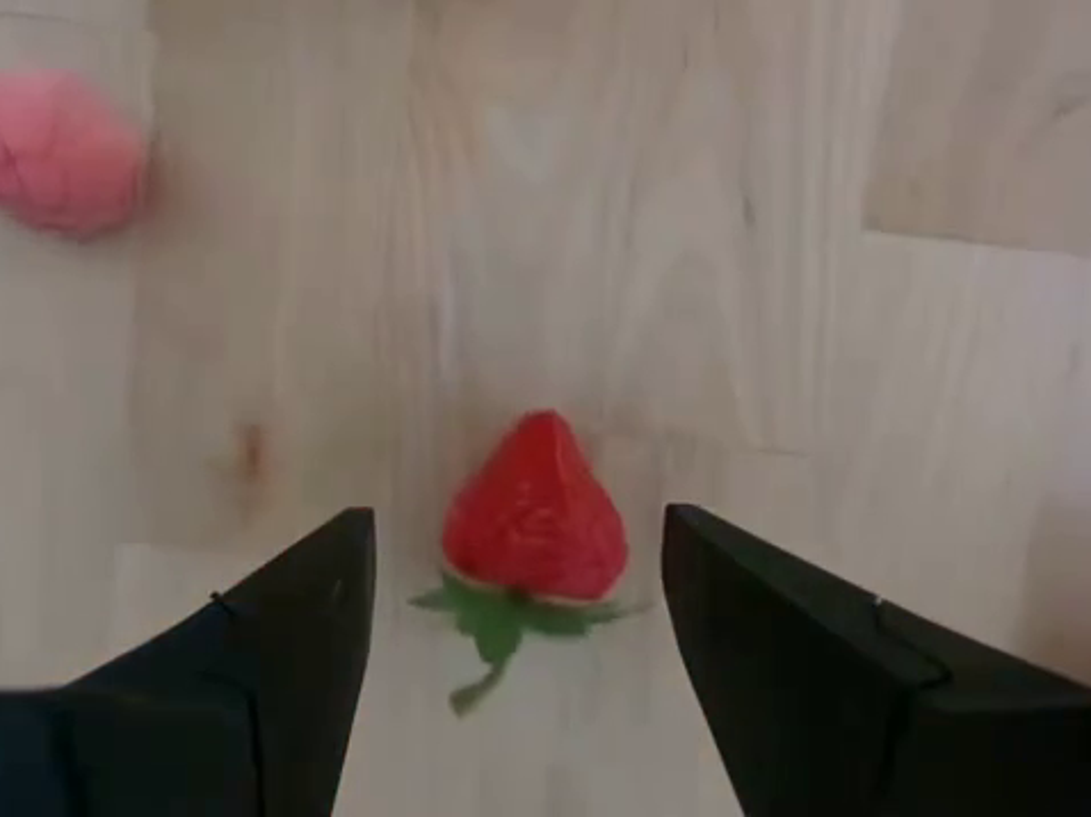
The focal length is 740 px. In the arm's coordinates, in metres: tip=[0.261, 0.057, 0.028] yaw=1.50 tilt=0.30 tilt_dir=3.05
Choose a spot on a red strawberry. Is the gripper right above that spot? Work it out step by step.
Red strawberry: pixel (535, 510)
Spot straight below the gripper: (511, 520)
Gap right in the picture ≈ 0.004 m
Gap up in the picture ≈ 0.002 m
Picture right, in the arm's axes = (cos(yaw), sin(yaw)) = (cos(1.50), sin(1.50)) = (0.071, 0.997)
Picture up, in the arm's axes = (-sin(yaw), cos(yaw)) = (-0.997, 0.071)
Move = gap right · picture right + gap up · picture up = 0.004 · (0.071, 0.997) + 0.002 · (-0.997, 0.071) = (-0.002, 0.004) m
New position = tip + move = (0.261, 0.057) + (-0.002, 0.004) = (0.259, 0.061) m
Distance to move = √((-0.002)² + 0.004²) = 0.004 m
Lined up (within 0.02 m)? 0.004 < 0.02, so yes
